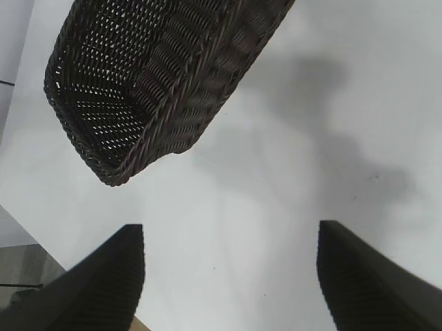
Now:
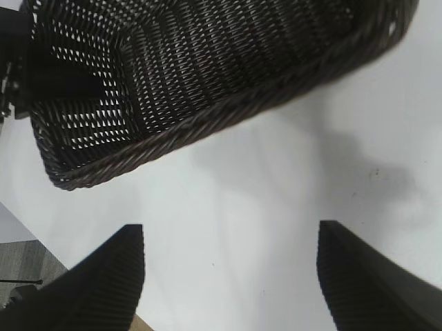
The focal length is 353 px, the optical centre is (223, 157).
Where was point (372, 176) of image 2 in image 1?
[372, 178]
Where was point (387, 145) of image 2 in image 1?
[387, 148]
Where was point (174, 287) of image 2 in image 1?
[174, 290]
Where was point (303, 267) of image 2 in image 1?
[303, 270]
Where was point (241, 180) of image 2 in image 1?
[241, 183]
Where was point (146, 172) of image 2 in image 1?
[147, 175]
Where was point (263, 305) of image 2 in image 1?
[263, 308]
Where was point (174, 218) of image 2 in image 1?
[174, 221]
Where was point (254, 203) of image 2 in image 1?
[254, 205]
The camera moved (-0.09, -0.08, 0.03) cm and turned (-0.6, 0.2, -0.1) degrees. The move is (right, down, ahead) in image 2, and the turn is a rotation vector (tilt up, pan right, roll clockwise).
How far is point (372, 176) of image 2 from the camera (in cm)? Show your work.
Same point in image 1: (372, 178)
Lens distortion: small
Corrected for the turn = (372, 178) rotated by (0.6, -0.2, 0.1) degrees = (370, 175)
Shift in x = 370 - 372 = -2 px, too small to triangulate
Depth ≈ 27.3 cm
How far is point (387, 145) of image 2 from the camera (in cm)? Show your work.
Same point in image 1: (387, 148)
Lens distortion: small
Corrected for the turn = (387, 148) rotated by (0.6, -0.2, 0.1) degrees = (386, 145)
Shift in x = 386 - 387 = -1 px, too small to triangulate
Depth ≈ 27.0 cm
